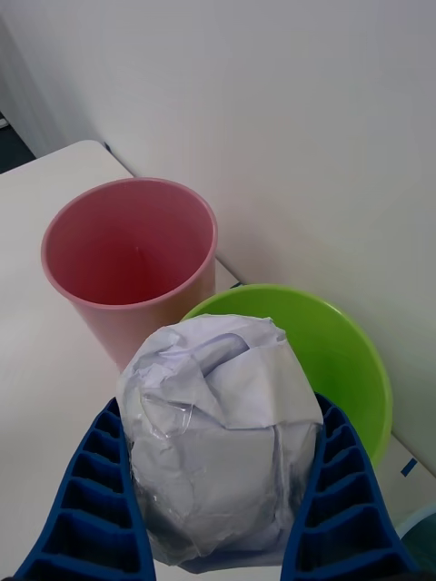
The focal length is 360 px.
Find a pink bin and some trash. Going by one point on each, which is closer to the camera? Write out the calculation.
Pink bin: pixel (127, 254), depth: about 45.2 cm
Trash: pixel (218, 427), depth: about 9.5 cm
Depths: 9.5 < 45.2
Closer to the camera: trash
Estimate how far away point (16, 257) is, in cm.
61.8
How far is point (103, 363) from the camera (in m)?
0.502
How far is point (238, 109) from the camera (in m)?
0.368
